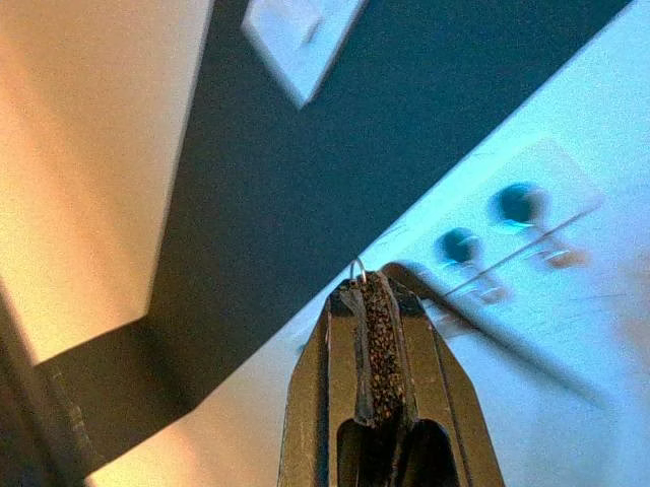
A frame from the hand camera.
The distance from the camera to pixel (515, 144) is 6.8 inches.
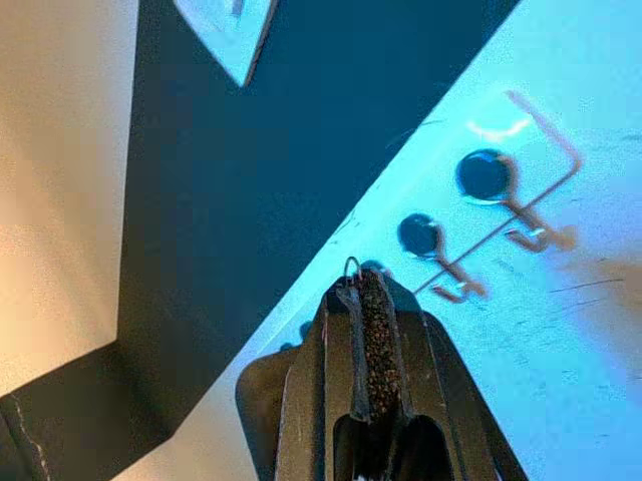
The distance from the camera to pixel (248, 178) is 10.3 inches.
